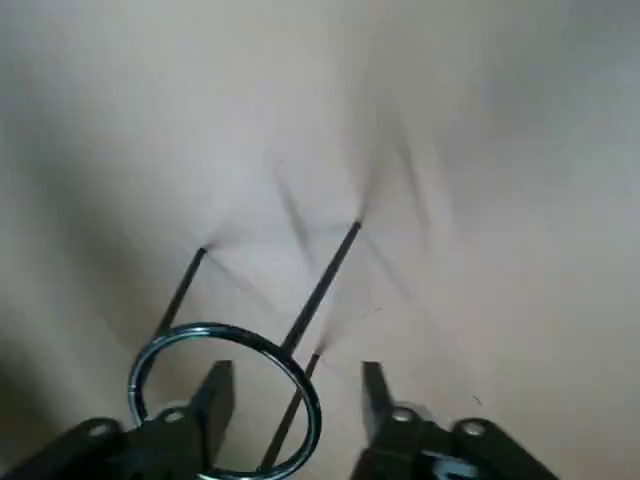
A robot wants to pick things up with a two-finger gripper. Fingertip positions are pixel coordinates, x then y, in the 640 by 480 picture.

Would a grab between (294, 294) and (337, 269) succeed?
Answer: Yes

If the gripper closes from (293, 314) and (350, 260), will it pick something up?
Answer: Yes

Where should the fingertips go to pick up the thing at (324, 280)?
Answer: [[299, 274], [347, 293]]

